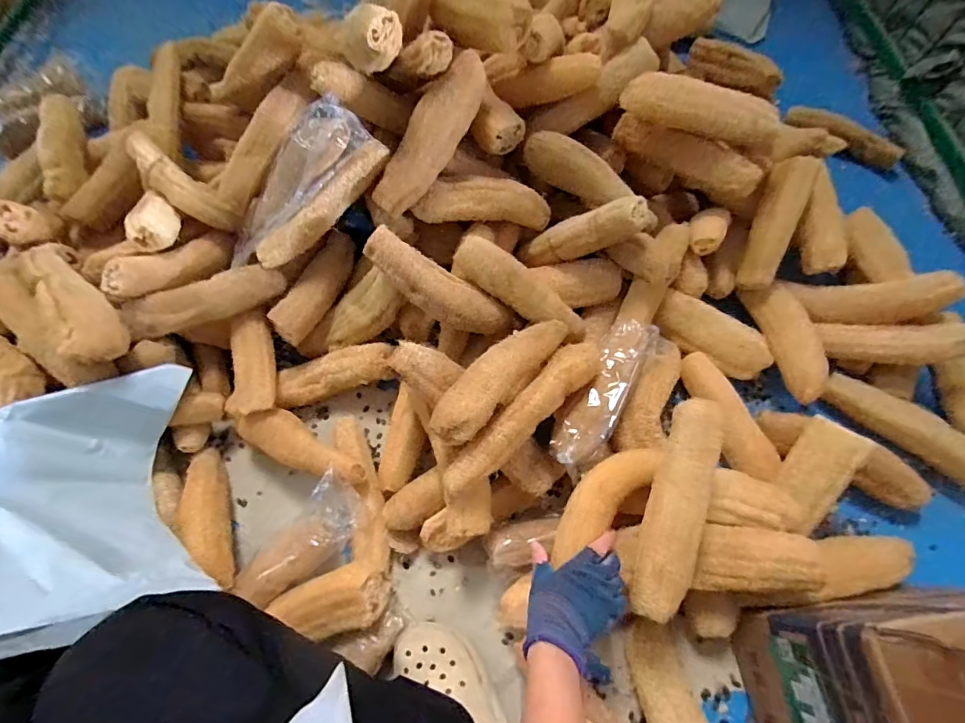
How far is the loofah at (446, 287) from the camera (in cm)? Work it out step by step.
Opposite edges: (366, 243), (500, 332)
Physical span ≈ 24.3 cm
Span in pixels = √((500 − 366)² + (332 − 243)²) = 161 px
Focal length ≈ 450 px
Distance = focal length × physical span ÷ span in pixels = 450 × 24.3 ÷ 161 = 67.9 cm
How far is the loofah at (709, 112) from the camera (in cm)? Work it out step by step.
Opposite edges: (624, 88), (779, 132)
Physical span ≈ 25.3 cm
Span in pixels = √((779 − 624)² + (132 − 88)²) = 161 px
Distance = focal length × physical span ÷ span in pixels = 450 × 25.3 ÷ 161 = 70.7 cm
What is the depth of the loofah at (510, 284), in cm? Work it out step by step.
Opposite edges: (457, 247), (583, 330)
Physical span ≈ 23.4 cm
Span in pixels = √((583 − 457)² + (330 − 247)²) = 151 px
Distance = focal length × physical span ÷ span in pixels = 450 × 23.4 ÷ 151 = 69.7 cm
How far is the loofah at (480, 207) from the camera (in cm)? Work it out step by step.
Opposite edges: (411, 208), (550, 217)
Physical span ≈ 22.8 cm
Span in pixels = √((550 − 411)² + (217 − 208)²) = 139 px
Distance = focal length × physical span ÷ span in pixels = 450 × 22.8 ÷ 139 = 73.8 cm
